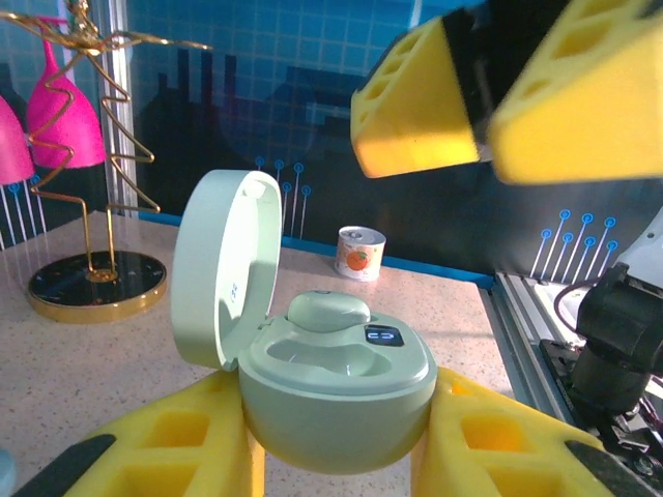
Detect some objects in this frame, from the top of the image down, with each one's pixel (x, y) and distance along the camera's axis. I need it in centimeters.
- small tin can: [359, 250]; 60.9 cm
- gold glass holder: [111, 285]; 49.3 cm

